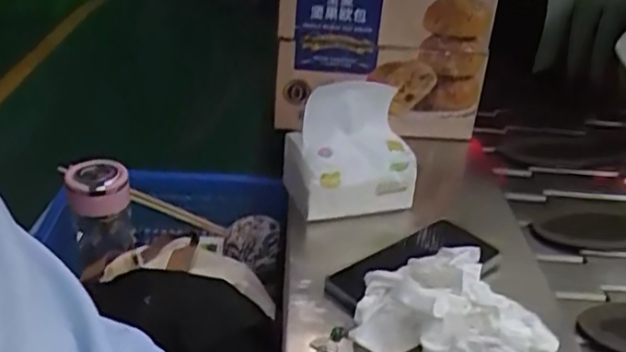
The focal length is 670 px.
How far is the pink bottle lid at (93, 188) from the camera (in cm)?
69.5
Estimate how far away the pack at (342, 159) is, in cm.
70.4
